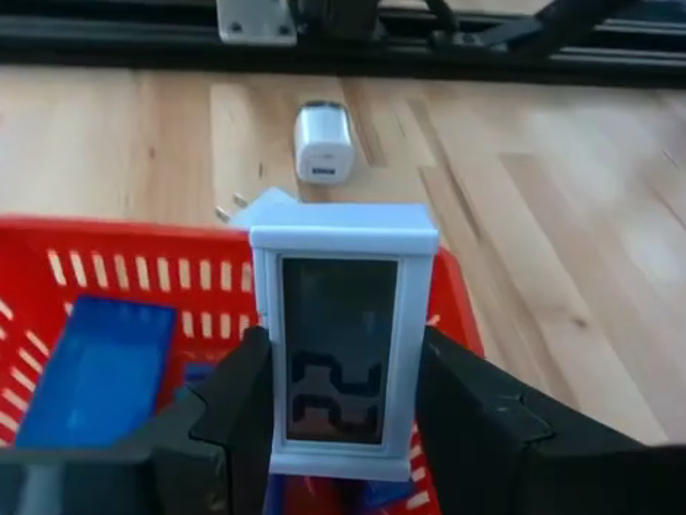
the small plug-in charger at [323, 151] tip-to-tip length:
45 mm
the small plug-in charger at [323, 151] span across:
29 mm
